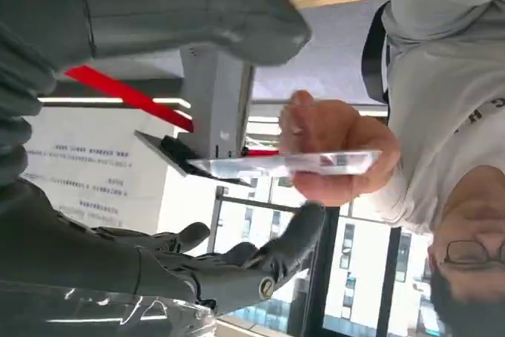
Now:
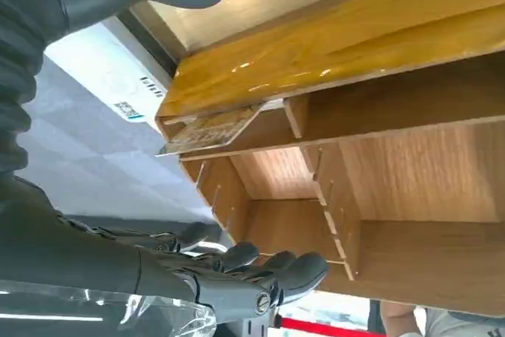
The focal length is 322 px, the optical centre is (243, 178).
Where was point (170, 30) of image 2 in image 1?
out of view
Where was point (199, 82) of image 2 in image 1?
out of view
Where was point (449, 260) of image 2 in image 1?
out of view
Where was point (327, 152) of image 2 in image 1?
out of view
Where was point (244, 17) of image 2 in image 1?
out of view
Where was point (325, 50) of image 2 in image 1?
out of view
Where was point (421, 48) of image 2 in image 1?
out of view
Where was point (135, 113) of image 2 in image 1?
out of view
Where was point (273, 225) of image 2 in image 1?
out of view
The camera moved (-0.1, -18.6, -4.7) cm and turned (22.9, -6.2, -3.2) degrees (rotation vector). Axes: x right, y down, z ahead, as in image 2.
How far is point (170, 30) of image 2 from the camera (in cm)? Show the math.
Same point in image 1: out of view, so can't triangulate
Estimated depth ≈ 23.9 cm
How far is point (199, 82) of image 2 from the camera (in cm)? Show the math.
Same point in image 1: out of view, so can't triangulate
Estimated depth ≈ 22.1 cm
